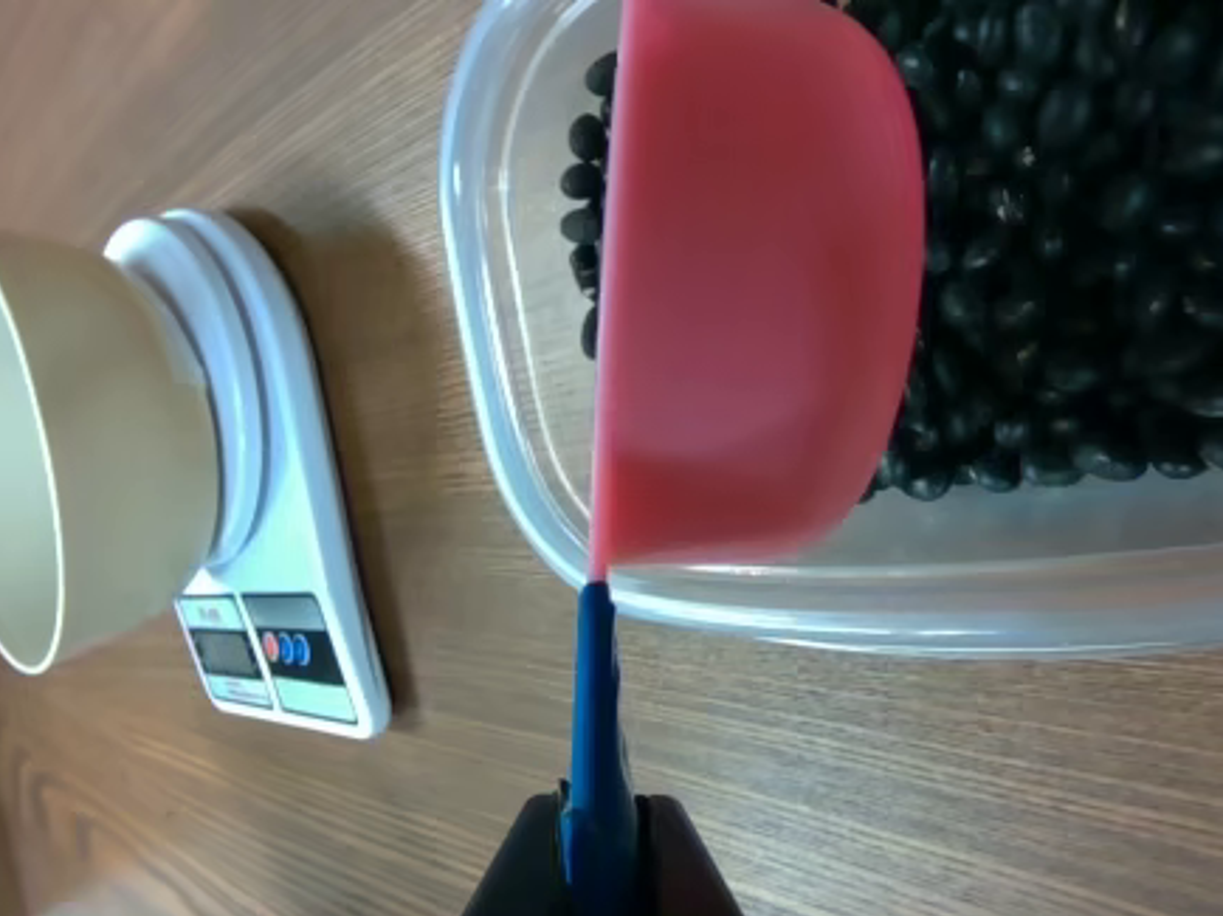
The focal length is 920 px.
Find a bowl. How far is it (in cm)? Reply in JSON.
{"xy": [63, 398], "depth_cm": 27.7}
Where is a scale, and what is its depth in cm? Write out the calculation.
Pixel: (269, 604)
Edges: (183, 209), (298, 726)
Size in the image = sqrt((298 - 183)^2 + (726 - 209)^2) = 530 px
Physical size ≈ 21.5 cm
Depth = focal length * physical size / size in the image = 920 * 21.5 / 530 = 37.3 cm
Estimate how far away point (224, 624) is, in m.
0.411
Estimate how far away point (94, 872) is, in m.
0.743
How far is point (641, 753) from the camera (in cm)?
27.2
